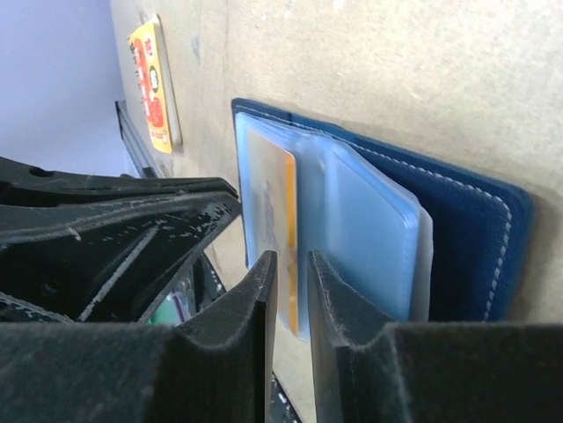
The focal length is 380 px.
<question>Need depth of the spot at pixel (x=124, y=295) from the camera.
1. 0.276 m
2. 0.168 m</question>
<answer>2</answer>
<question>What's the distance to the spot at pixel (x=260, y=170) from the camera position?
1. 0.107 m
2. 0.171 m</question>
<answer>2</answer>
<question>What's the depth of the spot at pixel (x=510, y=219) in this frame?
1. 0.060 m
2. 0.117 m
3. 0.083 m
4. 0.164 m</question>
<answer>3</answer>
